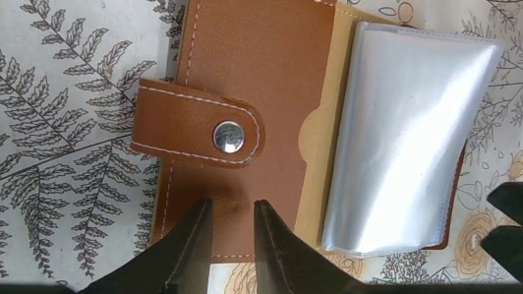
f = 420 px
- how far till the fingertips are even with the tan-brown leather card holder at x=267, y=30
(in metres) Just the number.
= 0.045
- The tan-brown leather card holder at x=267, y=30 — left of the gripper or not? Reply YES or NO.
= NO.
